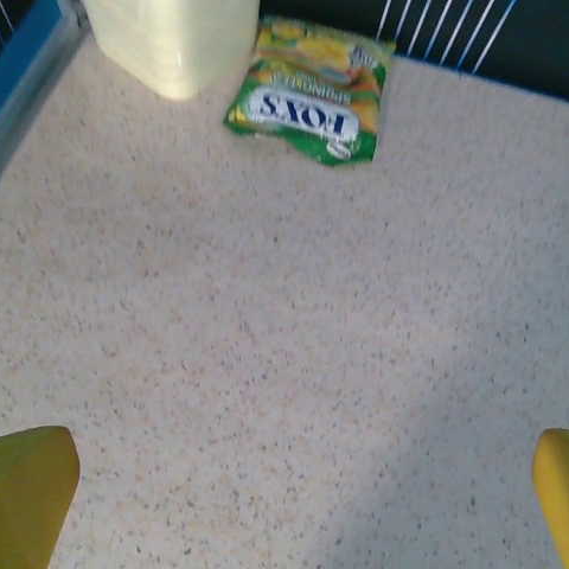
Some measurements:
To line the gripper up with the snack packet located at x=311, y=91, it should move five millimetres right and forty millimetres up.
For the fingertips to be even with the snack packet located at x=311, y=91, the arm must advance three hundred sixty-eight millimetres.
